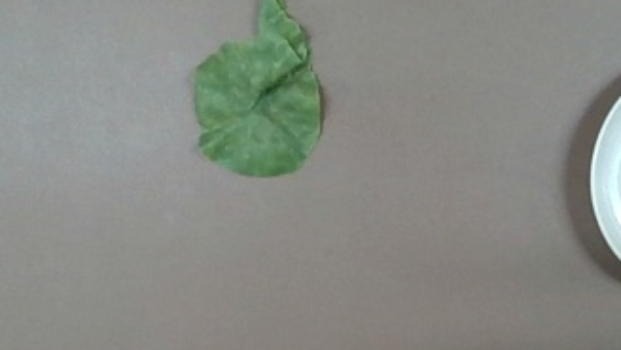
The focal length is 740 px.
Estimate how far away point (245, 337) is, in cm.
62.0
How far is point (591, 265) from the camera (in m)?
0.61
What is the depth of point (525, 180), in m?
0.60
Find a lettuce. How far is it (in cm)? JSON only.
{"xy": [258, 106], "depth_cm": 58.9}
